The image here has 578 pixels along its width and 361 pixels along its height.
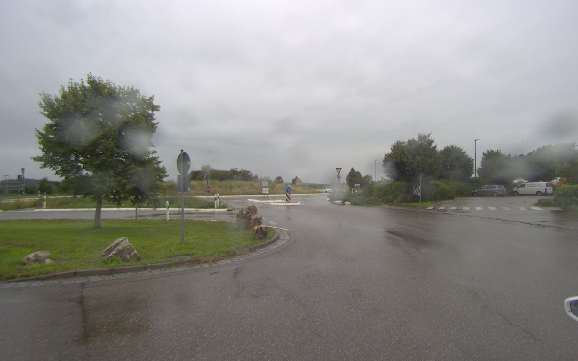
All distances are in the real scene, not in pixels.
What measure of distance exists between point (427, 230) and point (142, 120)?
36.6 ft

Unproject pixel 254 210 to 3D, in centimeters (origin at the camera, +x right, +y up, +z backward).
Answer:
(-137, -116, -1181)

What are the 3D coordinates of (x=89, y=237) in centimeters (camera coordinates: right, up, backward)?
(-568, -155, -848)

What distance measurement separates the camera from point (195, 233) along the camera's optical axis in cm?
986

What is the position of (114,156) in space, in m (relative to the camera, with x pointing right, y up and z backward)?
(-6.55, 0.87, -11.23)

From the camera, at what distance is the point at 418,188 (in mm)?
29446

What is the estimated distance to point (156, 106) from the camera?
40.4 ft

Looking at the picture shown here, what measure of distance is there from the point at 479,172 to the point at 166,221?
50.1 m

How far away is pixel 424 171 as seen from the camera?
89.0ft

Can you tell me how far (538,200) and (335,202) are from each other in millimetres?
19836

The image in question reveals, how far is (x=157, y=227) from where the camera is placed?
11.7 meters

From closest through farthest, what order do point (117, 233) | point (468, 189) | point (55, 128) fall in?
1. point (117, 233)
2. point (55, 128)
3. point (468, 189)

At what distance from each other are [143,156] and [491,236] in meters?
13.4

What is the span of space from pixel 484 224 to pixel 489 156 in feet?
137

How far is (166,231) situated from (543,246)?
37.2 feet

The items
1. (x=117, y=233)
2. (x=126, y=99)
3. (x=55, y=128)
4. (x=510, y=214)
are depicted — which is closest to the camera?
(x=117, y=233)

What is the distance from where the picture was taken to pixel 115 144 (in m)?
11.3

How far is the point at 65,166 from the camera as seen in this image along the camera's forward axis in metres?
11.1

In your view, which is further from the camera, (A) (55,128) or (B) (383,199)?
(B) (383,199)

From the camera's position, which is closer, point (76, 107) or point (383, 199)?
point (76, 107)

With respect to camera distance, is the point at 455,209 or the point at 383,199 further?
the point at 383,199

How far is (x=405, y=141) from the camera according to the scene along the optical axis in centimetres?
3473

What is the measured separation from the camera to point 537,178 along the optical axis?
42776mm
